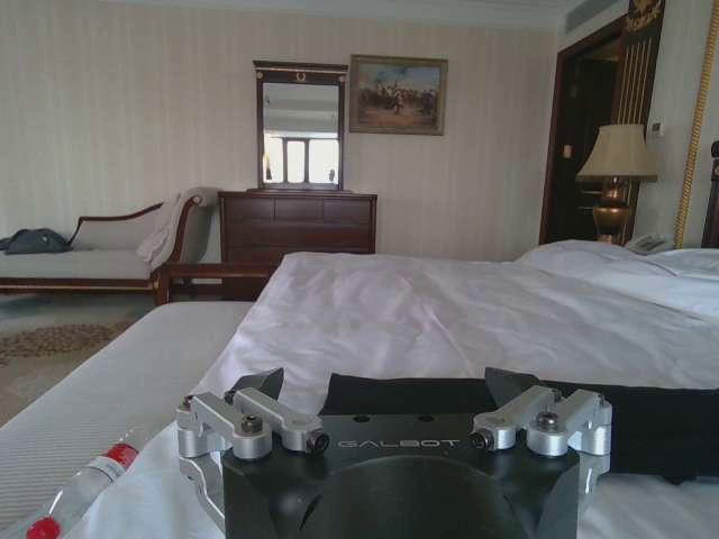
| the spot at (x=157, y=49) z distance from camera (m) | 3.41 |
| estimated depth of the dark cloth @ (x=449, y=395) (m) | 0.57 |
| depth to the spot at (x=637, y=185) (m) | 2.77 |
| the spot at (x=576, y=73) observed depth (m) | 3.60 |
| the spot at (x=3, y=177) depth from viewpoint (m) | 3.46 |
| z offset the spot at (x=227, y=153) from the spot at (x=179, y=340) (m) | 2.30 |
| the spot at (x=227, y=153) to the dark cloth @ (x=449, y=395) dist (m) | 3.46 |
